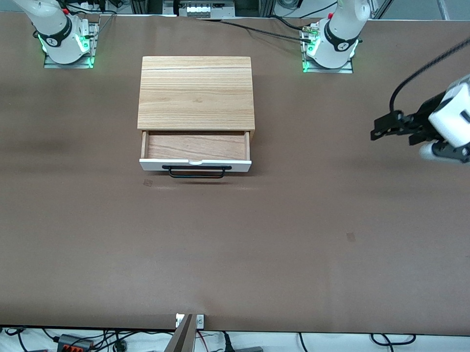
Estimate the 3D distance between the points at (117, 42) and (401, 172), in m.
1.188
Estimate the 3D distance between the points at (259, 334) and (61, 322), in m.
0.598
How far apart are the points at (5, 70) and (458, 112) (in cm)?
142.6
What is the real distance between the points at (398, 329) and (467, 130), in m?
0.745
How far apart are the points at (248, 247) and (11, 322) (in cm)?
76.3
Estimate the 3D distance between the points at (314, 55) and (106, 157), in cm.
89.6
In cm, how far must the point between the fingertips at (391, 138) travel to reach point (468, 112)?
21.4
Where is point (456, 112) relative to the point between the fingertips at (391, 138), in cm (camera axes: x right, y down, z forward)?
-3.3, -1.4, -21.1
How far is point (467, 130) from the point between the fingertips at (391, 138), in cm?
21.4
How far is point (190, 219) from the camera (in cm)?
106.8
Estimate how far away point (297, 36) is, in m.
1.308
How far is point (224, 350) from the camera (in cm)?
94.8
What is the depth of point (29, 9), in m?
1.030
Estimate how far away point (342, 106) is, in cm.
120.2
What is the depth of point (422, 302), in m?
0.981
